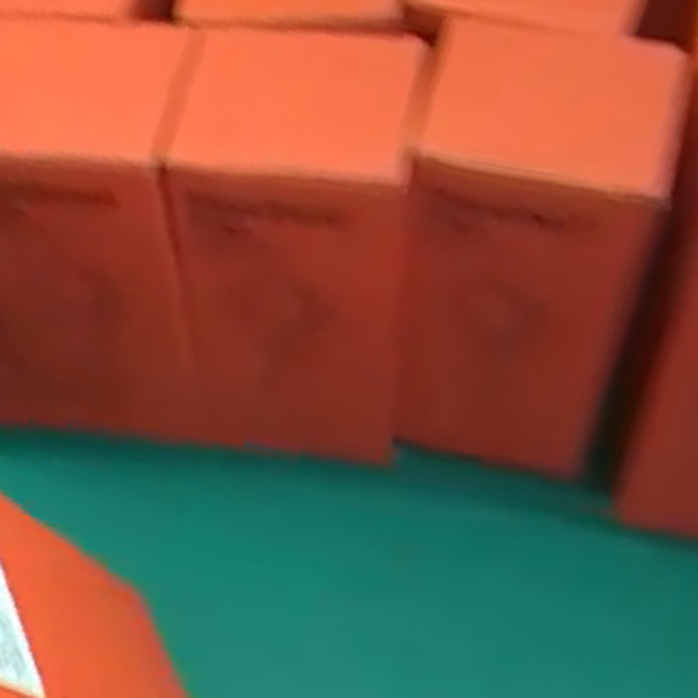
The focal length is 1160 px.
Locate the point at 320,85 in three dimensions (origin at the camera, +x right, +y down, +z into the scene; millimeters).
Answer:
(-11, -104, 462)

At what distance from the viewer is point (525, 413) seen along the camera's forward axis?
47.4 centimetres

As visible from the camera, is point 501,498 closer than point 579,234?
No

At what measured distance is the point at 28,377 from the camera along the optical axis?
1.616ft

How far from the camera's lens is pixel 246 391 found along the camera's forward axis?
483mm

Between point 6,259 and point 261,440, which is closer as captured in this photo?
point 6,259

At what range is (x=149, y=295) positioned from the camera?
0.449 metres

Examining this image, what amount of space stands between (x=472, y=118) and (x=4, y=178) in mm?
184

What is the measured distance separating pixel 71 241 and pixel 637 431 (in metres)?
0.232

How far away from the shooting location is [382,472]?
1.720ft

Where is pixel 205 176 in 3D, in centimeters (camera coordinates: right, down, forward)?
(-4.9, -5.9, 39.6)

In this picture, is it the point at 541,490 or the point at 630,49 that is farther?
the point at 541,490

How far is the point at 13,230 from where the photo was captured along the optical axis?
430 mm

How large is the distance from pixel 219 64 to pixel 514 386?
172 mm

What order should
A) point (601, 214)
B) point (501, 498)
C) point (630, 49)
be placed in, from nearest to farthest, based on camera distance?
point (601, 214), point (630, 49), point (501, 498)

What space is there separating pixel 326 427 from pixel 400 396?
0.134ft

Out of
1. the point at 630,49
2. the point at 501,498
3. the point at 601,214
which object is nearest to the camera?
the point at 601,214

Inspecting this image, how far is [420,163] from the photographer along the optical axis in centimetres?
39.5

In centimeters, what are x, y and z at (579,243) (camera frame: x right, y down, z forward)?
(7.8, -3.6, 40.0)

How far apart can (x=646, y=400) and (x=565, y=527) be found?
8.2 centimetres

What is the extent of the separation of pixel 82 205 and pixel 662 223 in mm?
201

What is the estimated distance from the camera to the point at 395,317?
0.441 meters

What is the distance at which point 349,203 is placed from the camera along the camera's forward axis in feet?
1.294
